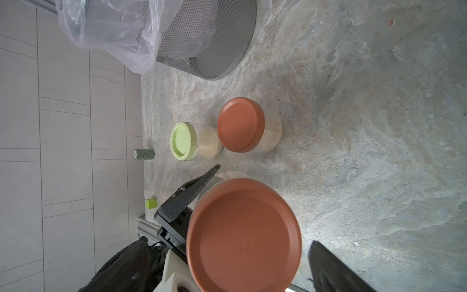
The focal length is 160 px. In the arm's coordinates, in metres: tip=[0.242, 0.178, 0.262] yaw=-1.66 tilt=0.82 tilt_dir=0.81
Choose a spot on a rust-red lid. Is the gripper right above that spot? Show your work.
Rust-red lid: pixel (244, 238)
Where the gripper would land: (319, 187)
Gap right in the image: about -0.003 m
Gap up in the image: about -0.003 m
Image right, in the arm's axes = (cos(yaw), sin(yaw)) = (cos(-1.66), sin(-1.66)) = (-0.089, -0.996)
Image up, in the arm's axes = (-sin(yaw), cos(yaw)) = (0.996, -0.089)
Move = gap right * image right + gap up * image up = -0.003 * (-0.089, -0.996) + (-0.003) * (0.996, -0.089) = (-0.003, 0.003) m
Target = tip + move = (0.242, 0.178) + (-0.003, 0.003) = (0.239, 0.181) m
Length of the move = sqrt((-0.003)^2 + 0.003^2) = 0.004 m
Lined up (within 0.02 m)? 0.004 < 0.02, so yes
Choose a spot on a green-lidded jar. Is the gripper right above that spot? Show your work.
Green-lidded jar: pixel (195, 143)
Where the gripper would land: (319, 187)
Gap right in the image: about -0.219 m
Gap up in the image: about 0.076 m
Image right, in the arm's axes = (cos(yaw), sin(yaw)) = (cos(-1.66), sin(-1.66)) = (-0.089, -0.996)
Image up, in the arm's axes = (-sin(yaw), cos(yaw)) = (0.996, -0.089)
Move = gap right * image right + gap up * image up = -0.219 * (-0.089, -0.996) + 0.076 * (0.996, -0.089) = (0.095, 0.211) m
Target = tip + move = (0.242, 0.178) + (0.095, 0.211) = (0.337, 0.389) m
Length of the move = sqrt(0.095^2 + 0.211^2) = 0.231 m
Lined up (within 0.02 m)? 0.231 >= 0.02, so no
